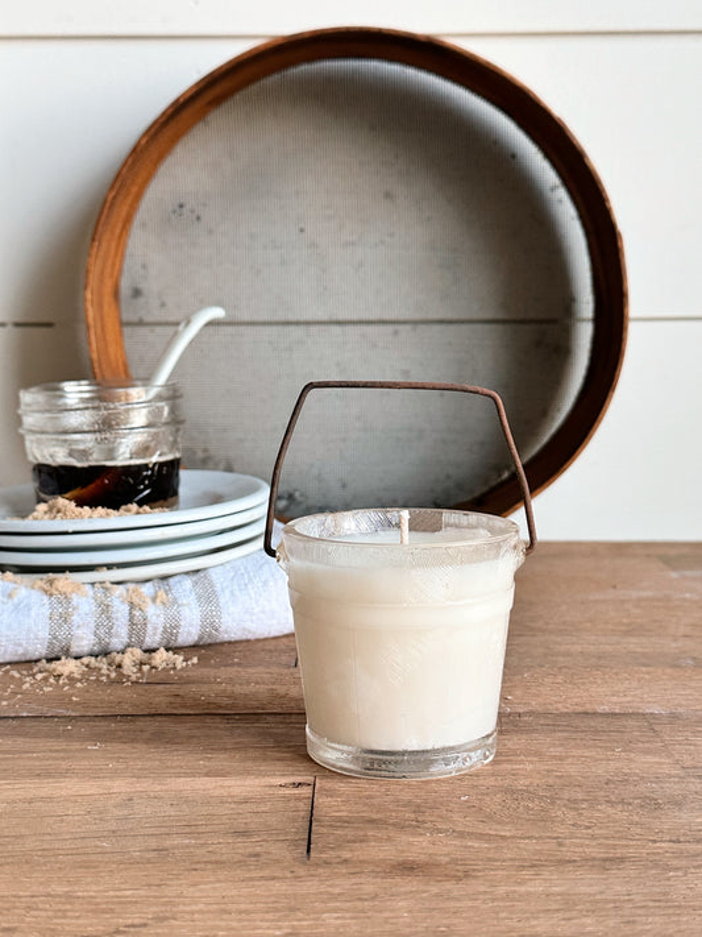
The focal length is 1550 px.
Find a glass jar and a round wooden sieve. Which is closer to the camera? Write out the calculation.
Glass jar: at (104, 442), depth ≈ 66.4 cm
Round wooden sieve: at (441, 265), depth ≈ 78.3 cm
Compare the depths: 66.4 < 78.3
Closer to the camera: glass jar
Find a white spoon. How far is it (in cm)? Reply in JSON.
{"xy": [183, 341], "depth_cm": 71.0}
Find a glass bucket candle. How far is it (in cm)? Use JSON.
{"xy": [402, 622], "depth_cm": 49.2}
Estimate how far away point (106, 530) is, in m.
0.620
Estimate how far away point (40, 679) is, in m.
0.587
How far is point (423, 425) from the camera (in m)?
0.788
